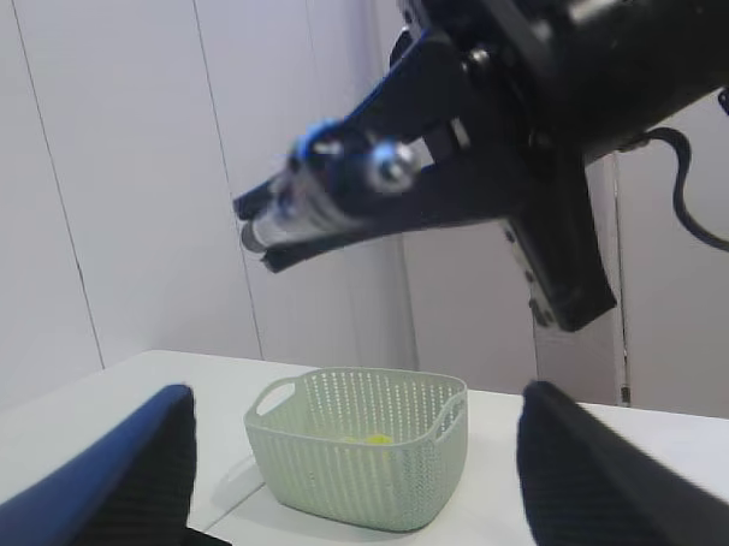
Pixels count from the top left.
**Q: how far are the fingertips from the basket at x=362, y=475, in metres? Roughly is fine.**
0.42

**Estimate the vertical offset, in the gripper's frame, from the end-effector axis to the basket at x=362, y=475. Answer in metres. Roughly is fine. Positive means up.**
-0.27

